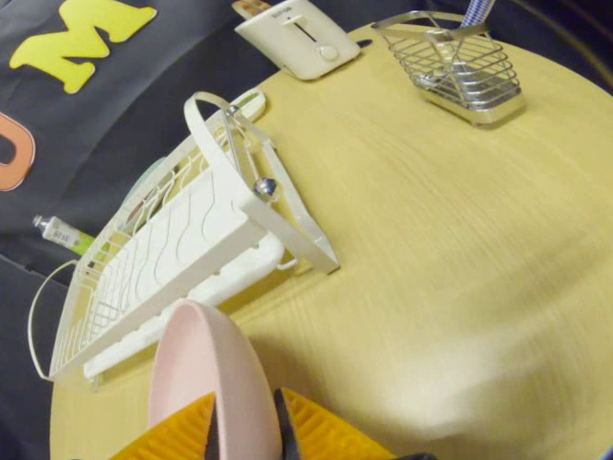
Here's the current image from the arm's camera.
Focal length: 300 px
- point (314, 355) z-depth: 7.3 inches.
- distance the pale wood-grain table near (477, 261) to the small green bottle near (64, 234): 27.8 inches.
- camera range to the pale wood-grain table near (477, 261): 6.3 inches.
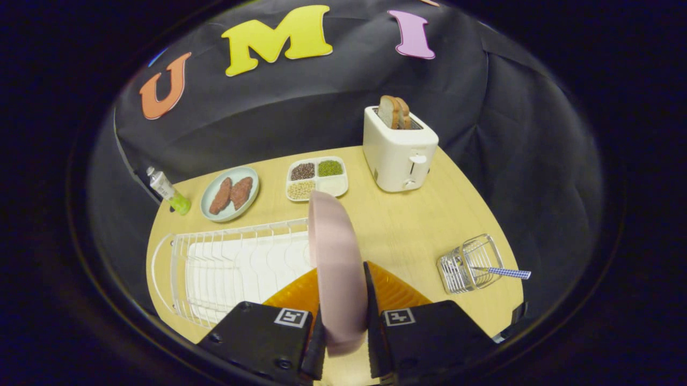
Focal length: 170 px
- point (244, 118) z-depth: 17.2 inches.
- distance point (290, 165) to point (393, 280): 19.2 inches.
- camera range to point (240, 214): 16.1 inches.
